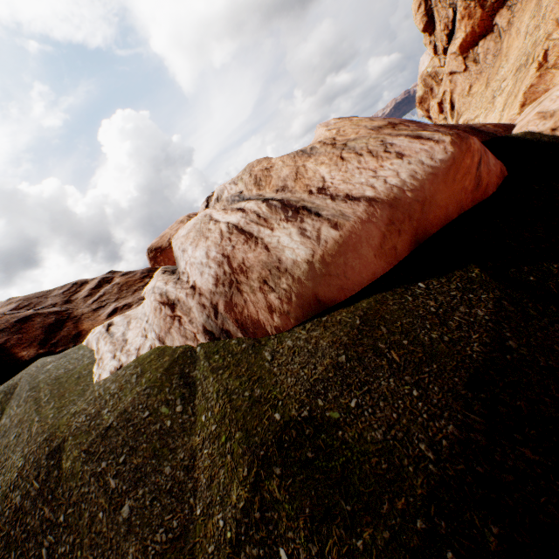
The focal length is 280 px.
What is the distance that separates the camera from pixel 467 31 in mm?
28078

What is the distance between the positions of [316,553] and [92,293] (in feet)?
25.1

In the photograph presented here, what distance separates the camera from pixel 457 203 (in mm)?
4188

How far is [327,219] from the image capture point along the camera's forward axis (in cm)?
415

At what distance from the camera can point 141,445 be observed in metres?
3.05

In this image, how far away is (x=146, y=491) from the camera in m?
2.74

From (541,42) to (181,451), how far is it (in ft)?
121

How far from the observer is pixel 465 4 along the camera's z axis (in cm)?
2705

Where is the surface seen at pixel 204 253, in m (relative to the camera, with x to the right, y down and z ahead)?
(-1.21, -0.42, 4.54)

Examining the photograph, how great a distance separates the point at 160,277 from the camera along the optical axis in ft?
16.4

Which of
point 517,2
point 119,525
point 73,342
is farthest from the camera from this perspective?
point 517,2

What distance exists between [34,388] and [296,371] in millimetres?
4235

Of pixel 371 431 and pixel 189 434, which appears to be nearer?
pixel 371 431

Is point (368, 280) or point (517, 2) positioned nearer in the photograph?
point (368, 280)

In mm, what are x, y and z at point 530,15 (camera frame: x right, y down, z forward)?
(21296, -22407, 23703)

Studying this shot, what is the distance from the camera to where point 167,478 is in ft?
9.12

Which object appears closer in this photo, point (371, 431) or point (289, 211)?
point (371, 431)

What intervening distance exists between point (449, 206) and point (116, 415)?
5.28 metres

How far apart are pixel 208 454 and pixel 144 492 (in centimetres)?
69

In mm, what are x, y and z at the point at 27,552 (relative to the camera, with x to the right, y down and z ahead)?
(-2507, 2716, 2781)

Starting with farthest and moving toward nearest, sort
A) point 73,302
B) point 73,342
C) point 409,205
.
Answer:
1. point 73,302
2. point 73,342
3. point 409,205

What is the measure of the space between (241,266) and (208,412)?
6.48 ft

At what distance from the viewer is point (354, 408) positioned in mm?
2656
